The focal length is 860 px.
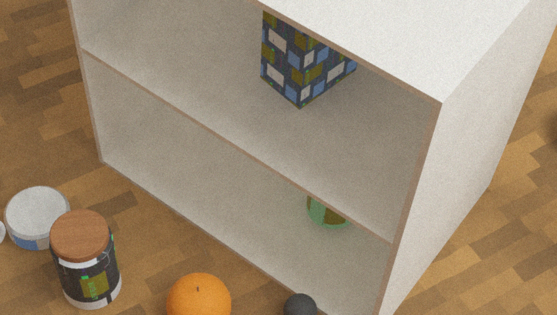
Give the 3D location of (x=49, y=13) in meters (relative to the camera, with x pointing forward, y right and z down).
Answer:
(1.391, -0.371, -0.234)

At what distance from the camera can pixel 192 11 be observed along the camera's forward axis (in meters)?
1.071

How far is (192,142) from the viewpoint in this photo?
1.235 meters

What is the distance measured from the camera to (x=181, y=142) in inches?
48.57

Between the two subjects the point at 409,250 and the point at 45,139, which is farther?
the point at 45,139

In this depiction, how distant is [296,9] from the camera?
75.3 centimetres

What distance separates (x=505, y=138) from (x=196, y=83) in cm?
41.1

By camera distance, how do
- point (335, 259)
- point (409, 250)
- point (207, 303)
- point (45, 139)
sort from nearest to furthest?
point (409, 250) → point (207, 303) → point (335, 259) → point (45, 139)

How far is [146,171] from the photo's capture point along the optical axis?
1200mm

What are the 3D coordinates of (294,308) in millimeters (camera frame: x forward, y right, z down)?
(1047, 20, 184)

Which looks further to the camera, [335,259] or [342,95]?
[335,259]

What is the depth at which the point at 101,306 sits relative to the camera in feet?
3.514

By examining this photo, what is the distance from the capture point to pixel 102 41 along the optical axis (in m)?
1.034

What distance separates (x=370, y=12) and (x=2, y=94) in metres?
0.724

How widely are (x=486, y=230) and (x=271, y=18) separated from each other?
46.2 centimetres

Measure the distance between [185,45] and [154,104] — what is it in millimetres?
230

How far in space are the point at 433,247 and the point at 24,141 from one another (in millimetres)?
597

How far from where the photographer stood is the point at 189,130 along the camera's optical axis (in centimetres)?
124.8

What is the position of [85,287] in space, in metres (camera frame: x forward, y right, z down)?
(1.026, -0.231, 0.156)

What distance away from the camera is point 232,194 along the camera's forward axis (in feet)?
3.883

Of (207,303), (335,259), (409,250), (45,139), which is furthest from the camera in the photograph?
(45,139)

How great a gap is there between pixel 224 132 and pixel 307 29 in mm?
246

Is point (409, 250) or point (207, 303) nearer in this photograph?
point (409, 250)
